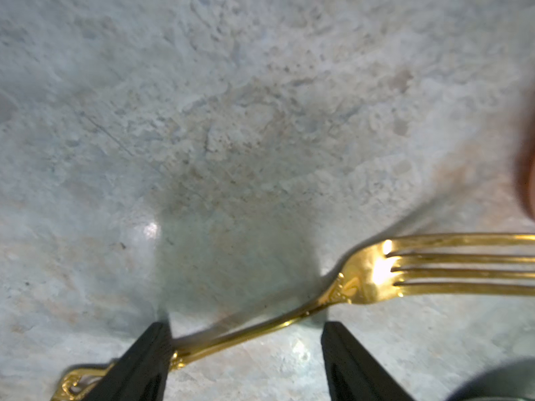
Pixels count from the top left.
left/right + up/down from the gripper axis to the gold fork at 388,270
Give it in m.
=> 0.057m to the right, 0.025m up
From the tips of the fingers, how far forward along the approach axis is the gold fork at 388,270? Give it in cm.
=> 0.7cm
